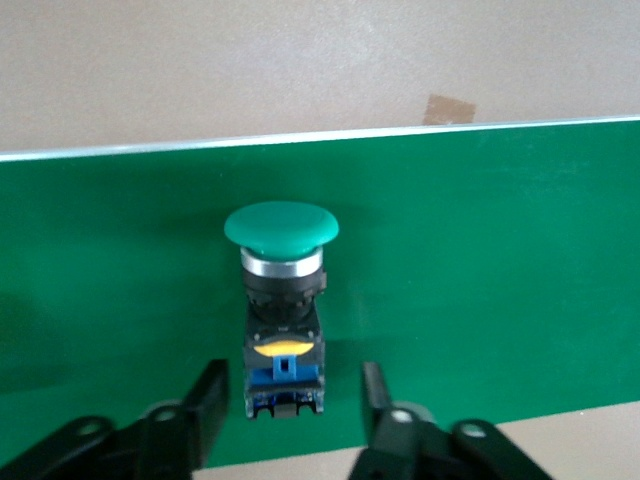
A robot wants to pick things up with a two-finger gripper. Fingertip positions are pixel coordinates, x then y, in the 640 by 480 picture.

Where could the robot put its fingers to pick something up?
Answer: [[215, 302], [347, 299]]

